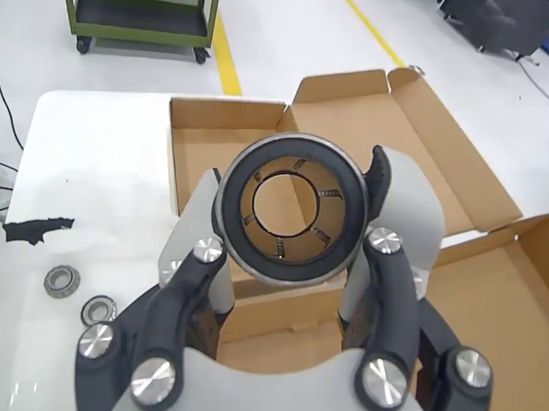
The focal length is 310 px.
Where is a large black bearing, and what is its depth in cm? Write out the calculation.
Pixel: (320, 251)
Opposite edges: (214, 209), (367, 209)
Apparent size = 367 - 214 = 153 px
Real size ≈ 4.9 cm
Distance from the camera = focal length × real size / apparent size = 310 × 4.9 / 153 = 9.9 cm
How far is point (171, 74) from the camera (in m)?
1.571
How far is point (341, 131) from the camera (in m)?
0.537
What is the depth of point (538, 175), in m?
2.171
